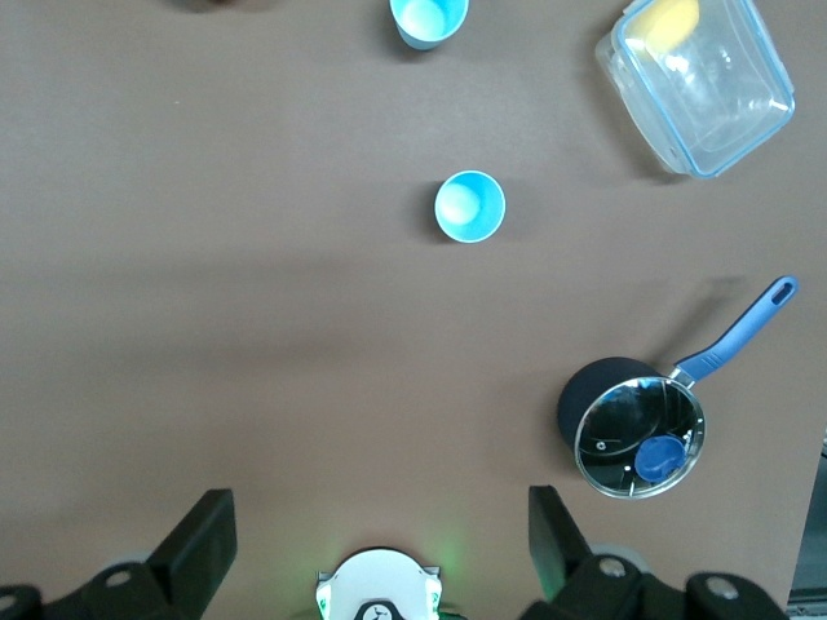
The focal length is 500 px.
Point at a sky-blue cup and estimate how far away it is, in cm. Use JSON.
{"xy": [469, 206], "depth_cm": 60.8}
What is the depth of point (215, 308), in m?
0.628
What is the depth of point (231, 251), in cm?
61.1
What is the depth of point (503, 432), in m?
0.701
